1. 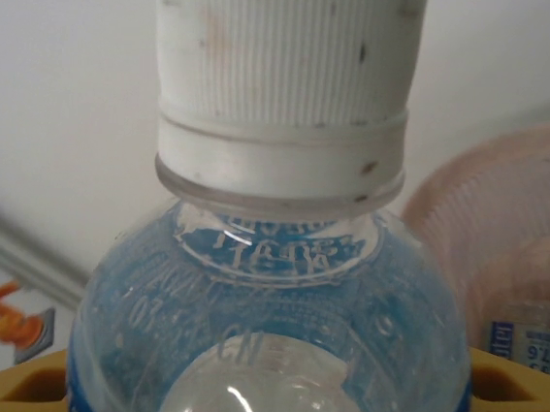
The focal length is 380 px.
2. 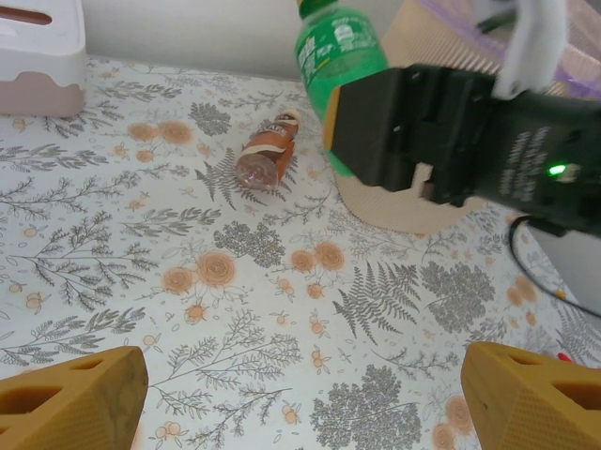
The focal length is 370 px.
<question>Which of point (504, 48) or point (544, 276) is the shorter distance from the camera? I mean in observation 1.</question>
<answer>Point (544, 276)</answer>
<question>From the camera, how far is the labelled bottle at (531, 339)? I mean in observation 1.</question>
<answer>11.1 in</answer>
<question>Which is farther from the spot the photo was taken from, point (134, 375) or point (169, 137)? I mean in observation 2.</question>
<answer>Point (169, 137)</answer>
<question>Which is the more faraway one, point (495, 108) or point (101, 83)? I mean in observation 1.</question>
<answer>Point (101, 83)</answer>
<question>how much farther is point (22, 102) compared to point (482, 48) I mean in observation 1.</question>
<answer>6.5 in</answer>
